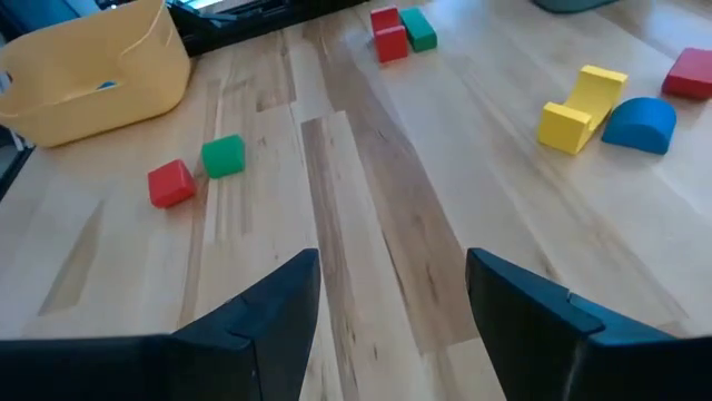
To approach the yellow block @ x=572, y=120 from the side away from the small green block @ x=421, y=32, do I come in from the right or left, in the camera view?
right
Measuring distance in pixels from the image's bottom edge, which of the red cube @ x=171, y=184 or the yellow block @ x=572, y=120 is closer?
the red cube
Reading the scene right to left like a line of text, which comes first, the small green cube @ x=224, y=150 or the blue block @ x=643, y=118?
the blue block
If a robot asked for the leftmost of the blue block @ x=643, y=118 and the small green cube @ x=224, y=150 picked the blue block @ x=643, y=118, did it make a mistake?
yes
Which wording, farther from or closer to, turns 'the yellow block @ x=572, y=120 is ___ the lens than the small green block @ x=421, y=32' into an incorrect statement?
farther from
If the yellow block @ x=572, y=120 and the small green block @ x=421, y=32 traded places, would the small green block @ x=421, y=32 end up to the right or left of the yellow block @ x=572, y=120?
right
